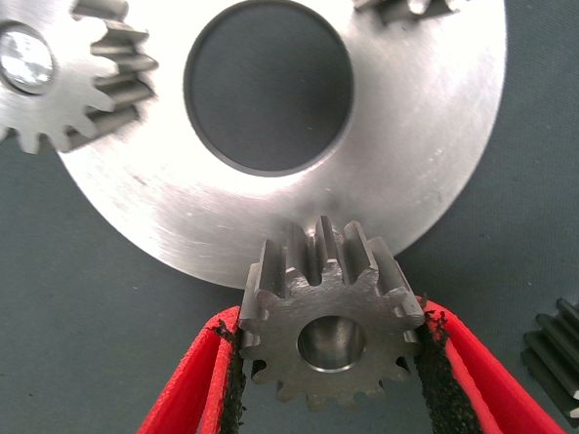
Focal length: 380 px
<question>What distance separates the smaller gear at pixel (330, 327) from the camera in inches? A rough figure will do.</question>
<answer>4</answer>
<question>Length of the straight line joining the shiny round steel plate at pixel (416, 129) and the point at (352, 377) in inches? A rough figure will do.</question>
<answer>3</answer>
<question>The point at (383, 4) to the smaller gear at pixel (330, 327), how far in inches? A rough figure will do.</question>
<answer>3</answer>
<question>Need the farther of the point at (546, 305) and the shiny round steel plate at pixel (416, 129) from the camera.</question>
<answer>point at (546, 305)</answer>
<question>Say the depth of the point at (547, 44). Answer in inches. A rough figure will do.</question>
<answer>4</answer>
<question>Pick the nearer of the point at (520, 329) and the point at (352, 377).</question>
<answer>point at (352, 377)</answer>
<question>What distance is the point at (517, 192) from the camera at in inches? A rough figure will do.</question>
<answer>5</answer>
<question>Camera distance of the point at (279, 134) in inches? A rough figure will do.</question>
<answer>5</answer>
